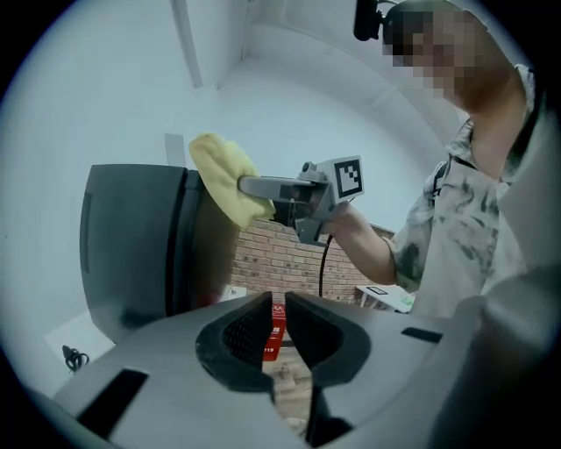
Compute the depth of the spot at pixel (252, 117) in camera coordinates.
roughly 92.4 centimetres

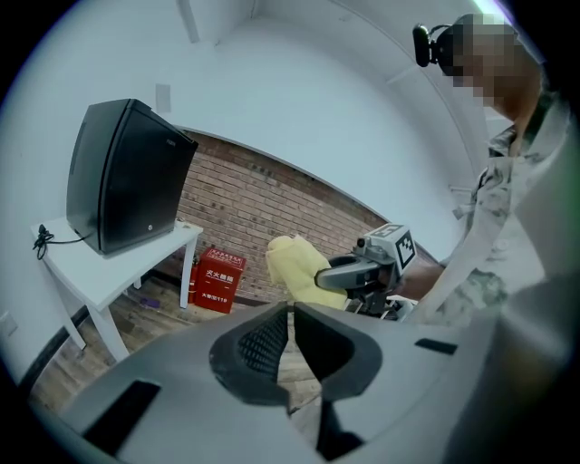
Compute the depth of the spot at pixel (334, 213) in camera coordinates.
roughly 131.8 centimetres

